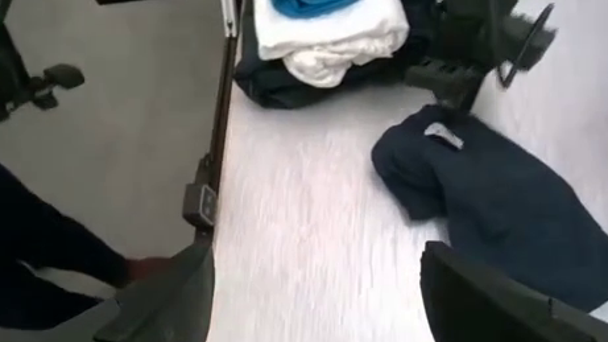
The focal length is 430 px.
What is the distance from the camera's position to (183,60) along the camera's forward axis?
1884mm

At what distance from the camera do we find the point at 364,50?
1.858 feet

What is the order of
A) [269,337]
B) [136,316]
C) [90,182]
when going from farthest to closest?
1. [90,182]
2. [269,337]
3. [136,316]

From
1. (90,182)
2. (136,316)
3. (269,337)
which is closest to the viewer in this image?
(136,316)

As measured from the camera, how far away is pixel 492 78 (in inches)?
24.89

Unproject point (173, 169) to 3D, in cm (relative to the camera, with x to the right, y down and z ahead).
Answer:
(-50.5, -0.4, 161.6)

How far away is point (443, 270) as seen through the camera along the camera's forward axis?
9.3 cm

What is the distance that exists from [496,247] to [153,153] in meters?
1.441

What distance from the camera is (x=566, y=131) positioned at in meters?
0.577

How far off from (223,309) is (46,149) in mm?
1600

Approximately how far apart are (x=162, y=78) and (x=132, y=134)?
0.295m

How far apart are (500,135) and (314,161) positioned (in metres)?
0.239

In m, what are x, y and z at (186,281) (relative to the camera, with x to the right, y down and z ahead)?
(-0.022, 0.021, 0.079)

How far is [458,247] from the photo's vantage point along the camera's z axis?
19.65 inches

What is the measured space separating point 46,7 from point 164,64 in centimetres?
90.1

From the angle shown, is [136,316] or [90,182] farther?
[90,182]

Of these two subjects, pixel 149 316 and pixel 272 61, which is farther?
pixel 272 61

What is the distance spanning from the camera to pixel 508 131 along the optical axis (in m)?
0.587

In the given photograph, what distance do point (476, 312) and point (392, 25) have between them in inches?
20.58

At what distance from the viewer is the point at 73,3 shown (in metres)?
2.187

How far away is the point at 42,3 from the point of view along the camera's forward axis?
2.226 metres

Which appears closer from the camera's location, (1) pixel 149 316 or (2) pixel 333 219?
(1) pixel 149 316

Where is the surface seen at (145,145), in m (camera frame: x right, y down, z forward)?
(-0.641, -0.101, 1.686)
